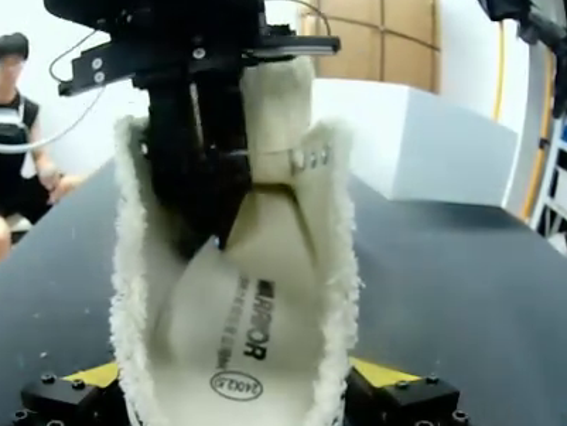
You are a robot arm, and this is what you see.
the point at (345, 99) camera distance ... 17.8in
line length the point at (365, 330) to the point at (262, 81) ... 5.5in
the point at (296, 139) z distance from camera ... 5.8in
